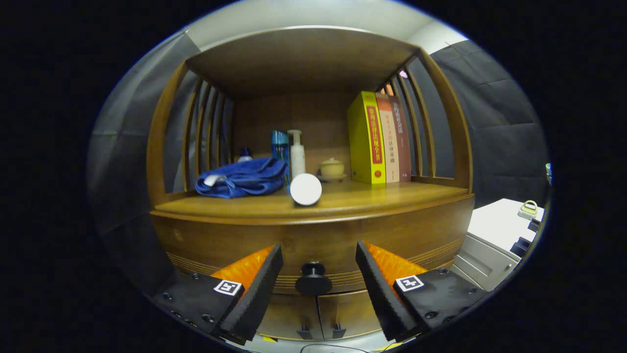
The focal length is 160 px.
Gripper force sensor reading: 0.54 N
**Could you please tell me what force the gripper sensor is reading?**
The gripper force sensor is reading 0.54 N.

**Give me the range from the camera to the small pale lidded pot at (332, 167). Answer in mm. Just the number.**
464

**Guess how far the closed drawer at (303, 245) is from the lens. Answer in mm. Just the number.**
177

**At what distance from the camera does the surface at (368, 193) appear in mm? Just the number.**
267

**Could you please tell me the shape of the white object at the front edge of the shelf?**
Round

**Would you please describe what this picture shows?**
A gripper with two dark and orange fingers faces a wooden cabinet whose open shelf holds a blue cloth, bottles, a small lidded pot, a round white object and some thick books.

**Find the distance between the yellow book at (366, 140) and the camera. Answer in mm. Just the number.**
394

